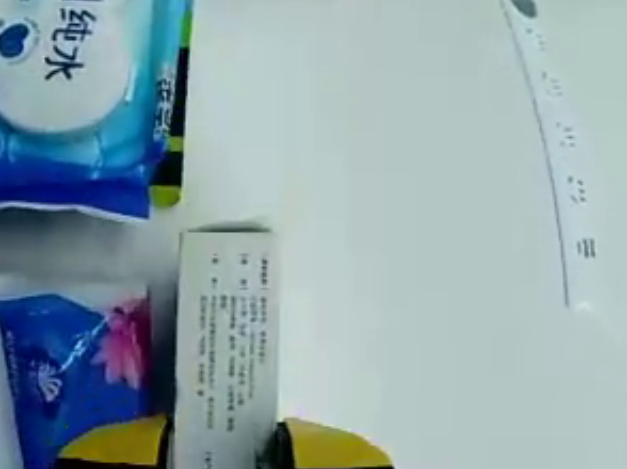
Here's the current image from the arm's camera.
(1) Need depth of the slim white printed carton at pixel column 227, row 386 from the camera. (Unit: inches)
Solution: around 4 inches
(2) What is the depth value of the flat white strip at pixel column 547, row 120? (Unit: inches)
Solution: around 12 inches
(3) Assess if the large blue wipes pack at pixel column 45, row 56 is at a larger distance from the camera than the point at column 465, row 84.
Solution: no
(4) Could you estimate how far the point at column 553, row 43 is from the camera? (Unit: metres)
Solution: around 0.33 metres
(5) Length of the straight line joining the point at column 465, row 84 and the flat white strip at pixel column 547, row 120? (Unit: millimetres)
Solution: around 85 millimetres
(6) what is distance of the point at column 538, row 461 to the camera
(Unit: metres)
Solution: around 0.24 metres
